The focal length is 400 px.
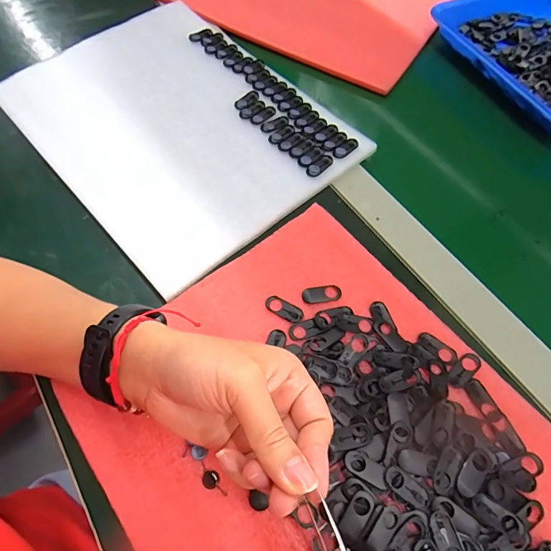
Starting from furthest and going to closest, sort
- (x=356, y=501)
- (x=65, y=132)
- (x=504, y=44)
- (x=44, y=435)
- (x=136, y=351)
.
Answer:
(x=44, y=435)
(x=504, y=44)
(x=65, y=132)
(x=356, y=501)
(x=136, y=351)

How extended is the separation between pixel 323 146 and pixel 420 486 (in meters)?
0.305

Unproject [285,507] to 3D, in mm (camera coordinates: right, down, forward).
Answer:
(4, 105, 182)

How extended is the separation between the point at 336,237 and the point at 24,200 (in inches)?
11.73

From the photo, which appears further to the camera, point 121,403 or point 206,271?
point 206,271

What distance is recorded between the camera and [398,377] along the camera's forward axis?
28.8 centimetres

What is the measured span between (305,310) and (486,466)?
0.524ft

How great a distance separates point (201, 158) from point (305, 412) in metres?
0.276

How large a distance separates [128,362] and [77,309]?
0.215ft

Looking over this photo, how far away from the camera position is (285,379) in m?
0.227

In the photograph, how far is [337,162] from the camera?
1.290 ft

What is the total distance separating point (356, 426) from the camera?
0.884ft

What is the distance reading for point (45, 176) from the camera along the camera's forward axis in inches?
15.42

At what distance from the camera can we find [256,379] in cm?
20.0

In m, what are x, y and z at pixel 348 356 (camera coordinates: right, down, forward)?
(0.055, 0.061, 0.302)

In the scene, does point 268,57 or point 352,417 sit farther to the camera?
point 268,57

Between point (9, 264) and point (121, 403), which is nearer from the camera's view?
point (121, 403)

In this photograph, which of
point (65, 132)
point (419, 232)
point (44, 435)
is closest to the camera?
point (419, 232)

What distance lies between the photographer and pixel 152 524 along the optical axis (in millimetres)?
250

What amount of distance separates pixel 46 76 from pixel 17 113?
0.201ft

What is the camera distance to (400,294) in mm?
329

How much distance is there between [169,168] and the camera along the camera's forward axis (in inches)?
15.33

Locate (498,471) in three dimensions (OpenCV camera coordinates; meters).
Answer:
(0.145, 0.127, 0.261)
